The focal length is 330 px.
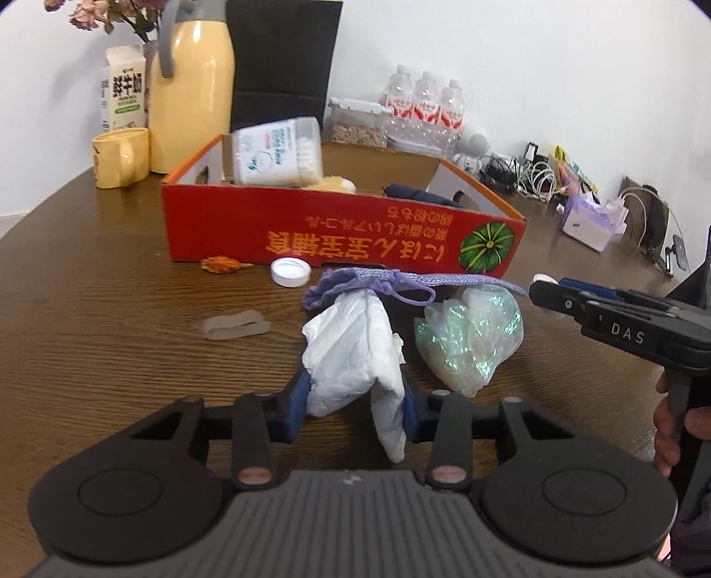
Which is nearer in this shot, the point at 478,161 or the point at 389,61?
the point at 389,61

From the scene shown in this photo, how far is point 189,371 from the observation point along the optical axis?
177 millimetres

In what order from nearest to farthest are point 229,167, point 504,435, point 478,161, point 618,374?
point 504,435, point 618,374, point 229,167, point 478,161

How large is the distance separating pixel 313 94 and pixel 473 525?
0.647 meters

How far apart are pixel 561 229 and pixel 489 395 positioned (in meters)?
0.520

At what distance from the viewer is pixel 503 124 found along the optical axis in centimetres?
72.3

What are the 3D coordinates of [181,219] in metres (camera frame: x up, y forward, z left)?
(0.061, 0.234, 0.137)

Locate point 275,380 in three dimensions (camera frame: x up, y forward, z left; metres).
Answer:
(-0.049, 0.185, 0.045)

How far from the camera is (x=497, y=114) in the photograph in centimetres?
70.4

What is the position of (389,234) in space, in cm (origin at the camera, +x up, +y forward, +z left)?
(5.2, 27.4, -3.0)

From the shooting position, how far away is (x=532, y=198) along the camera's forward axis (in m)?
0.732

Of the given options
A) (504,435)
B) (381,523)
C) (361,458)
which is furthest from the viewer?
(361,458)

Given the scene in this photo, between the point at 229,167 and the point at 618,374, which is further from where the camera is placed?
the point at 229,167

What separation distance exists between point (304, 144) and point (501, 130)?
69.3 centimetres

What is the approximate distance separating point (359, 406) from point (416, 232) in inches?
6.27

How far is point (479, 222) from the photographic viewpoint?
279 millimetres

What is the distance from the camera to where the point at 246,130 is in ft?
0.930

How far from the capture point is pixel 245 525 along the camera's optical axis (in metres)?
0.044

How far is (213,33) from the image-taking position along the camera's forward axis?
1.132 feet

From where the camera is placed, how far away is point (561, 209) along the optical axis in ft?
2.207

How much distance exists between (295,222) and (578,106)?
982mm

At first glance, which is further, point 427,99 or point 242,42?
point 427,99

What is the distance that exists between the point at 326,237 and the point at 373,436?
0.531 feet
